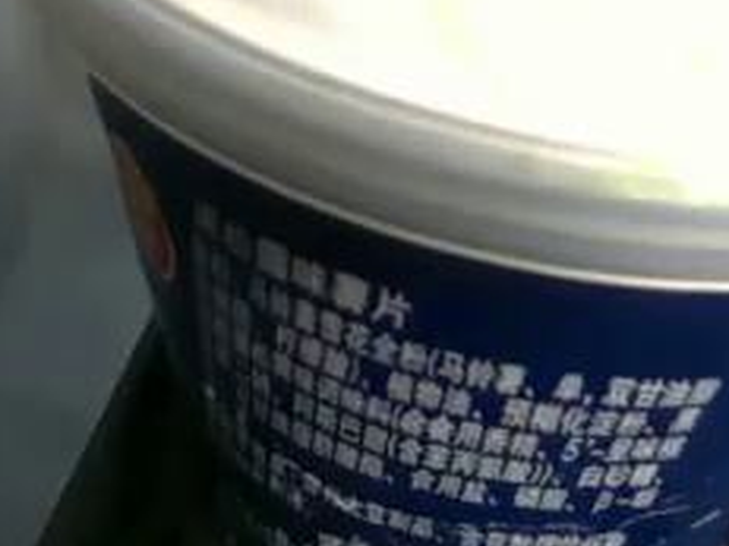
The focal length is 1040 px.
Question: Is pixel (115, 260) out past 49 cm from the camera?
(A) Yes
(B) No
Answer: (B) No

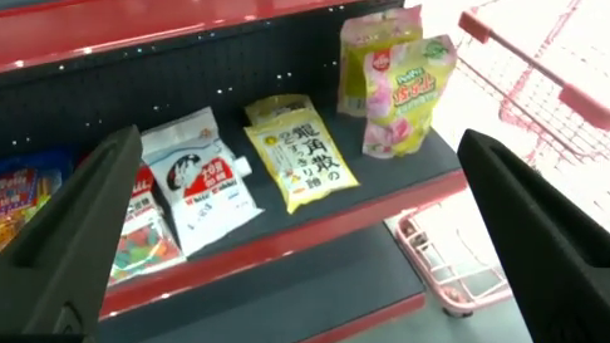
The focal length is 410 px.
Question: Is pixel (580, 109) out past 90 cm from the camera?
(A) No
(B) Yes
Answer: (A) No

